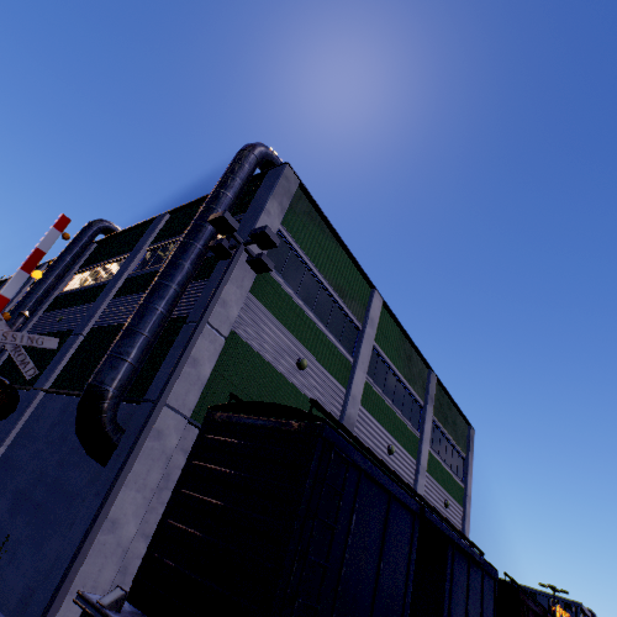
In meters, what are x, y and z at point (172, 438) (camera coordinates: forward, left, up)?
(10.03, 3.47, -3.25)

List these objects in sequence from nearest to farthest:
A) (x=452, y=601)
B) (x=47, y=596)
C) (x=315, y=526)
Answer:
(x=315, y=526), (x=47, y=596), (x=452, y=601)

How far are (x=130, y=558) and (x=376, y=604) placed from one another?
5.49 meters

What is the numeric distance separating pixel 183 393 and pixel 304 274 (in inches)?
284

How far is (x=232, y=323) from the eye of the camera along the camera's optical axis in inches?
472

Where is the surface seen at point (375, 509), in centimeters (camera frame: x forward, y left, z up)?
(806, -126, -382)

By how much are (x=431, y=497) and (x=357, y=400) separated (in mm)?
9965

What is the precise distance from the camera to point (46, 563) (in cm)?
895

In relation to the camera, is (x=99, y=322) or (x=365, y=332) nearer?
(x=99, y=322)

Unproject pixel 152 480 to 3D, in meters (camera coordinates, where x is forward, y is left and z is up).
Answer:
(9.52, 3.75, -4.07)

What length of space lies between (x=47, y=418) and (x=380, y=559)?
11.6m

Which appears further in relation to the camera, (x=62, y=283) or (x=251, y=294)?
(x=62, y=283)

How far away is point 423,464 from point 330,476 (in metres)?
17.6

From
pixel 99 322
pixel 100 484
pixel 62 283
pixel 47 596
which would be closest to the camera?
pixel 47 596

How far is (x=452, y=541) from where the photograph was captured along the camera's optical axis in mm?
10784

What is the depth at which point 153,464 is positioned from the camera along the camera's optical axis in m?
9.57

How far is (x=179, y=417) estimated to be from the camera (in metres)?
10.2

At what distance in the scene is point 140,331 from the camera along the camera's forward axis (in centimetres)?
1051

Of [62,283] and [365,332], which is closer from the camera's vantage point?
[365,332]

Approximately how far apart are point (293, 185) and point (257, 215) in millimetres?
2546

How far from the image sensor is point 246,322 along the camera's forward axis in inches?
503

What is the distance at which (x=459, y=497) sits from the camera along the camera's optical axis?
1070 inches

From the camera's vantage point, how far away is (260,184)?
15.6 m
